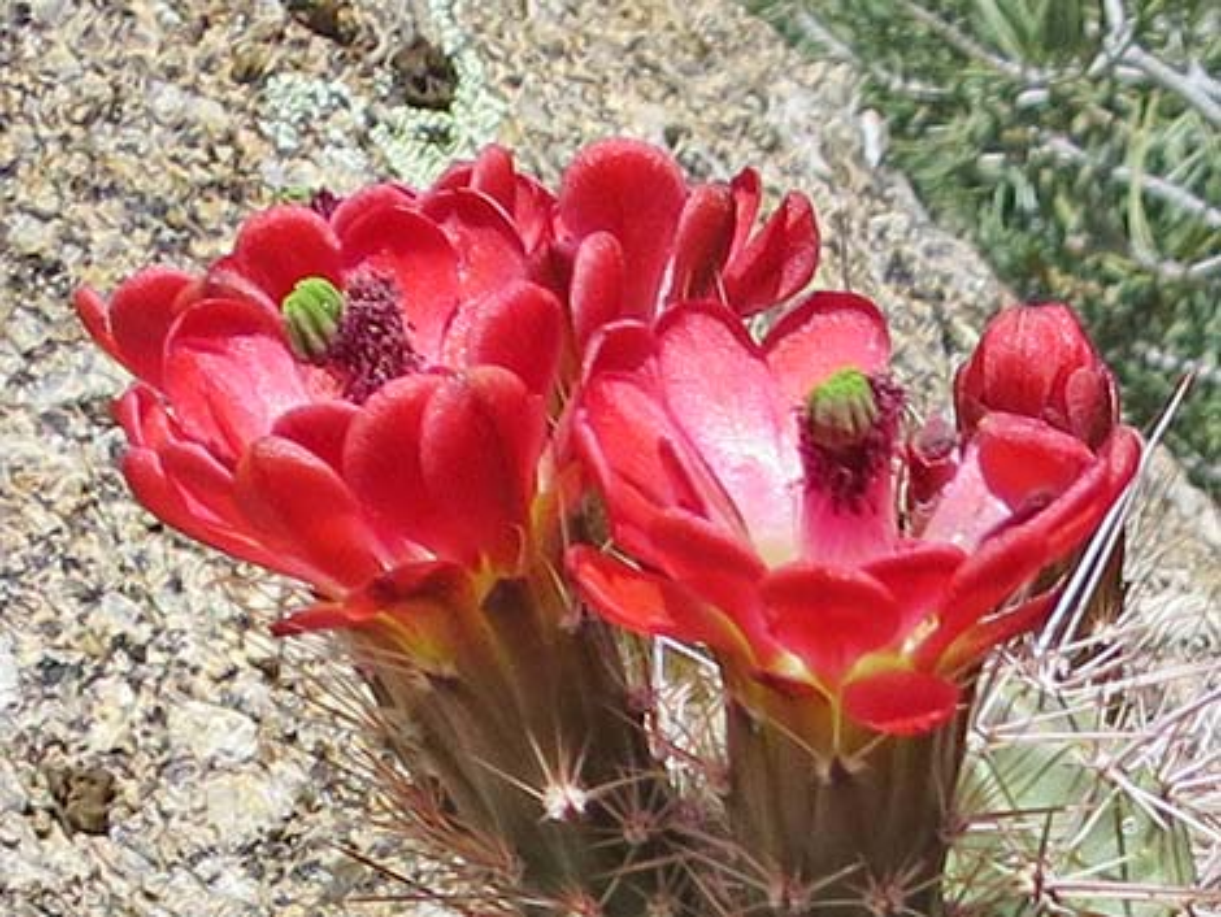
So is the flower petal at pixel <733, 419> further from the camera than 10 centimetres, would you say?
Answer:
yes
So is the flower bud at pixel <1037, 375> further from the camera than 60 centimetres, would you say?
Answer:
no
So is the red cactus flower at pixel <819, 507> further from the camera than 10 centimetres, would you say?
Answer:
yes
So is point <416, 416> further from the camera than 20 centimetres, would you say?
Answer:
yes
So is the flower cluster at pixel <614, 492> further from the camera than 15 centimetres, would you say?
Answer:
yes
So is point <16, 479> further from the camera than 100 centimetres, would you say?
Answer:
no
